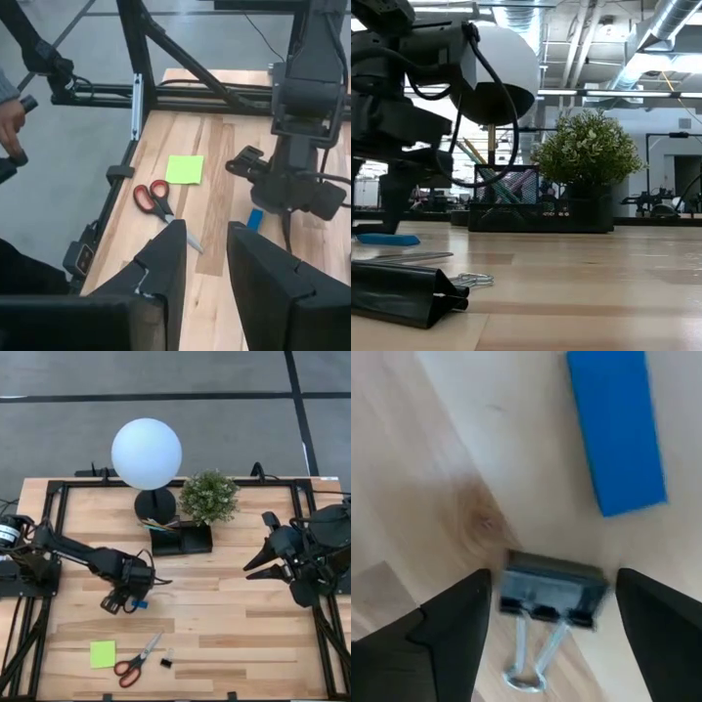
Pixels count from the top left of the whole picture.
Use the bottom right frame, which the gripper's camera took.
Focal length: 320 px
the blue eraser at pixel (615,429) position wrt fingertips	right 0.016 metres, then up 0.051 metres, then forward 0.000 metres
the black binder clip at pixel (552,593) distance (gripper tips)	0.005 metres
